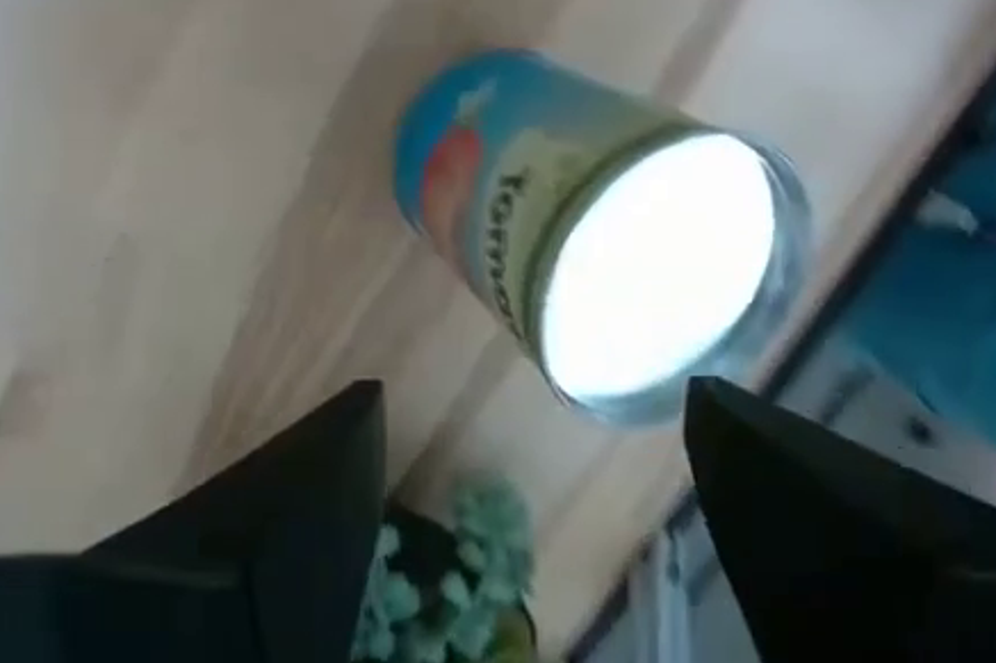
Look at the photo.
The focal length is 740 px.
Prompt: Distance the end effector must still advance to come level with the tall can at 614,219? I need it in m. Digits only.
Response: 0.039

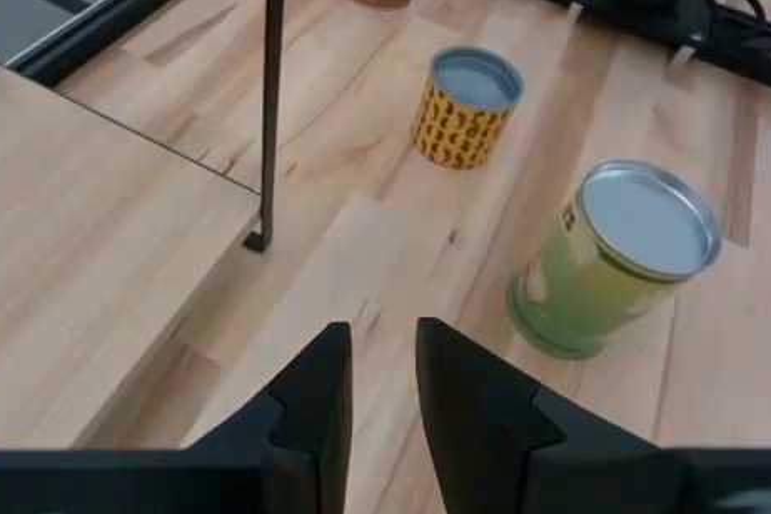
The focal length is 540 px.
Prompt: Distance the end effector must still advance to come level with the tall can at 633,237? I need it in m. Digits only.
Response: 0.139

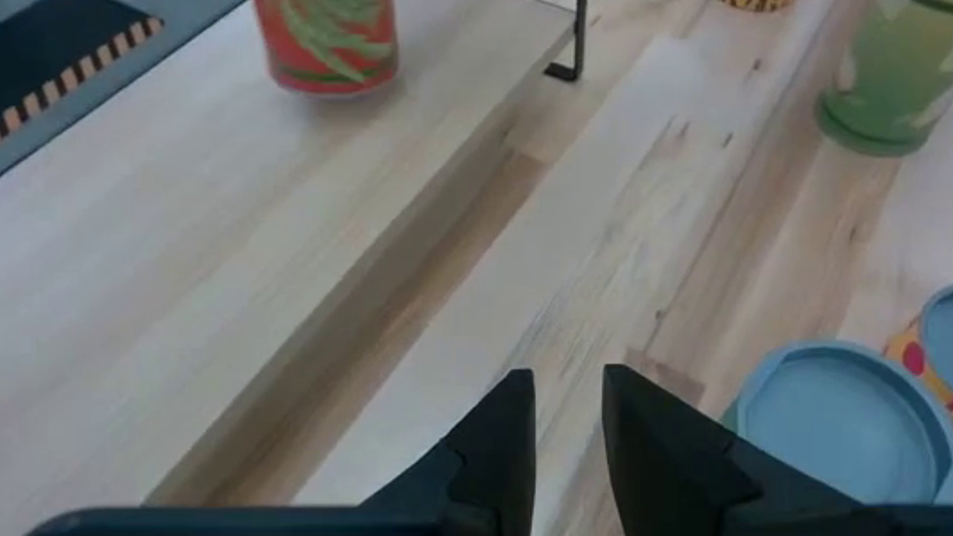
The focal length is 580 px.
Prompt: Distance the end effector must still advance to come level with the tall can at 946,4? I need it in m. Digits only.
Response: 0.202

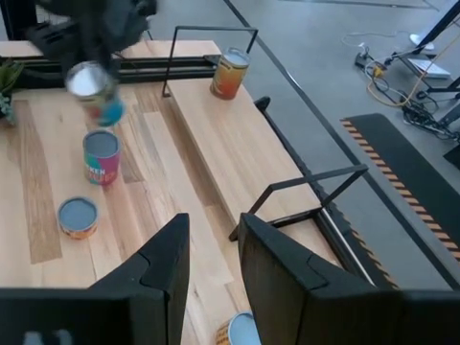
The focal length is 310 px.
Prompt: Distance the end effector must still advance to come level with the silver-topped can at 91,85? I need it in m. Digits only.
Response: 0.391

